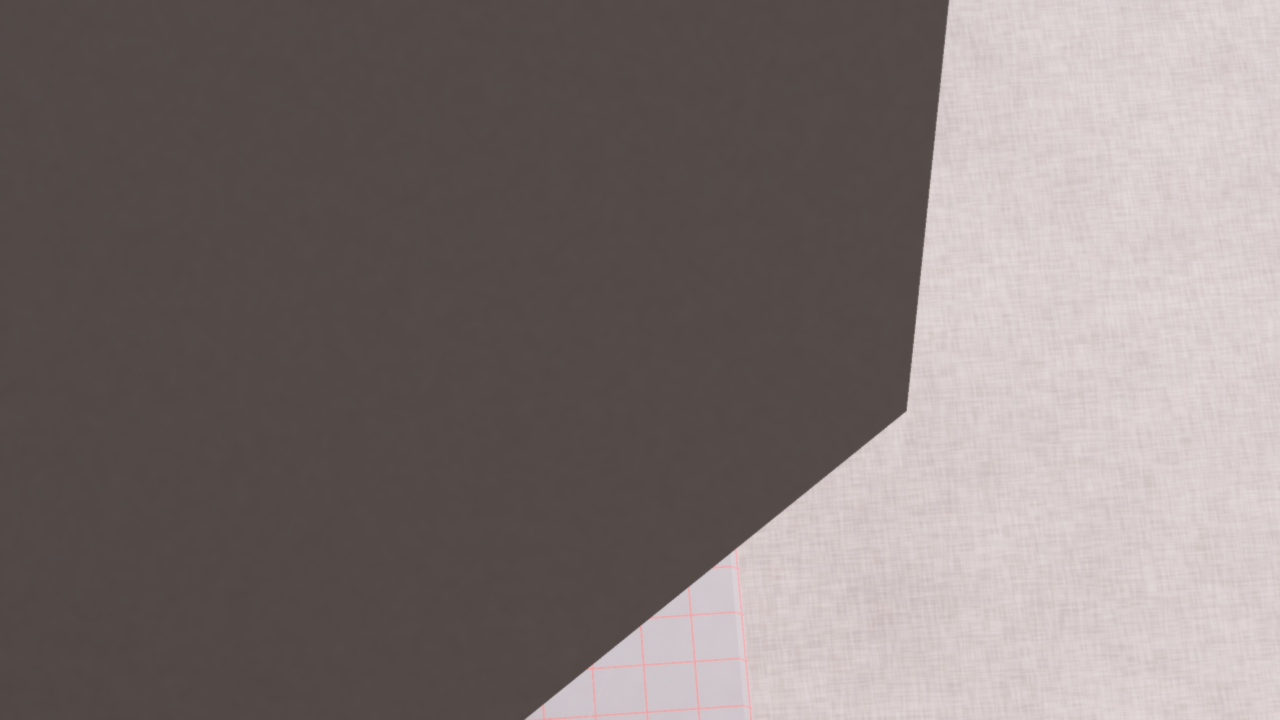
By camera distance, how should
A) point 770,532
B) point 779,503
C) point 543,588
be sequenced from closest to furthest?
1. point 543,588
2. point 779,503
3. point 770,532

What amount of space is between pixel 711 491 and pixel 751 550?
0.955 m

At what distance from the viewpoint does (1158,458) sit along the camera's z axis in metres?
1.574

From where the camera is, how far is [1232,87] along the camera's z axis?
1.680 metres

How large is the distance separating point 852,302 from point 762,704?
0.943 metres

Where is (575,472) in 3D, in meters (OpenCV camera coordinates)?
(-0.011, 0.019, 0.552)

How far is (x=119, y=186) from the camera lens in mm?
394

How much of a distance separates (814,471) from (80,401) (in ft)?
0.779

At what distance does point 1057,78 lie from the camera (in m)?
1.685

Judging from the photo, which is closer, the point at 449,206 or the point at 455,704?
the point at 449,206

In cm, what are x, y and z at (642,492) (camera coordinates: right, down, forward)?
(0.0, 2.4, 57.9)

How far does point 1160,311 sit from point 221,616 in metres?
1.167

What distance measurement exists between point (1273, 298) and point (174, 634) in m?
1.195

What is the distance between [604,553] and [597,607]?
0.019 meters

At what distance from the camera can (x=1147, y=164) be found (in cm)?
165.8

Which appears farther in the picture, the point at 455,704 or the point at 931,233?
the point at 931,233

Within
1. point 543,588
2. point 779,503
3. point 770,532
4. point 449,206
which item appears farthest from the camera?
point 770,532

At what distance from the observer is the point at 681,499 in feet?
1.950

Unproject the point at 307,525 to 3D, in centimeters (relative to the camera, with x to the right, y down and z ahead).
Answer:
(-5.1, 2.5, 49.4)

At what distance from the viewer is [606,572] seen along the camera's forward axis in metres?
0.593

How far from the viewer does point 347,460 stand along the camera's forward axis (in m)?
0.488

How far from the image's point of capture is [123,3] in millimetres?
369

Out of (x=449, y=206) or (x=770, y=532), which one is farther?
(x=770, y=532)
